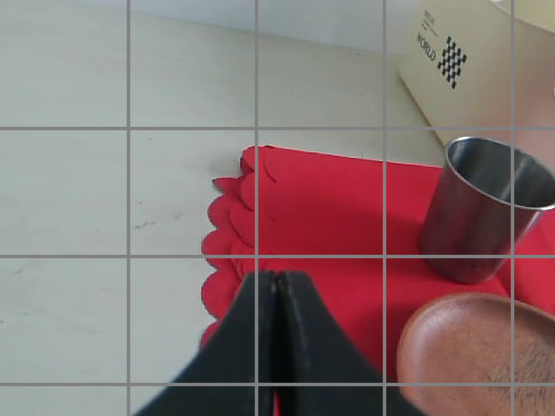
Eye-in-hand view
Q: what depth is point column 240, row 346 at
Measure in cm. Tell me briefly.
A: It's about 8.6cm away.
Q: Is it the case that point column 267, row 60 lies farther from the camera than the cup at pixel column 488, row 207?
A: yes
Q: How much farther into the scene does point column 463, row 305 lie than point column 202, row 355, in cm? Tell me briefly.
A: I'd say 25.4cm.
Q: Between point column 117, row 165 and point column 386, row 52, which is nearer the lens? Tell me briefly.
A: Point column 117, row 165, it seems.
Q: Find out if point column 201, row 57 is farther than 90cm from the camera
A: no
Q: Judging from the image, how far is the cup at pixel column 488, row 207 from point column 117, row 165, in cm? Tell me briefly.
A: Estimated: 25.5cm.
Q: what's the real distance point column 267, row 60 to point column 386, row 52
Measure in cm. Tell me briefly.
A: Around 16.9cm, point to point.
